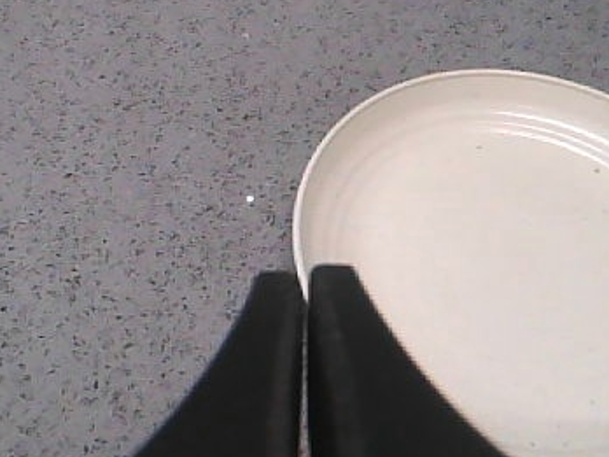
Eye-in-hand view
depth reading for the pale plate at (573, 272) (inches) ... 14
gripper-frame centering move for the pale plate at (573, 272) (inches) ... 5 right / 5 down
